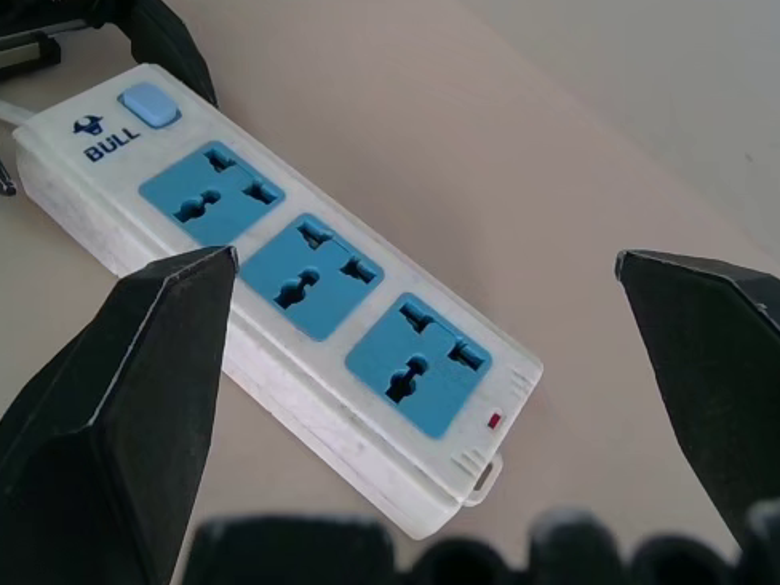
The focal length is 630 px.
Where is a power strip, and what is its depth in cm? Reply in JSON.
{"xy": [374, 363], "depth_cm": 18.5}
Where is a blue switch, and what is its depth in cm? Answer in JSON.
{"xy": [147, 99], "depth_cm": 21.8}
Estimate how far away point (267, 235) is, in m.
0.202
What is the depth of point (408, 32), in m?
0.346
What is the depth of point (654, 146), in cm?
34.4
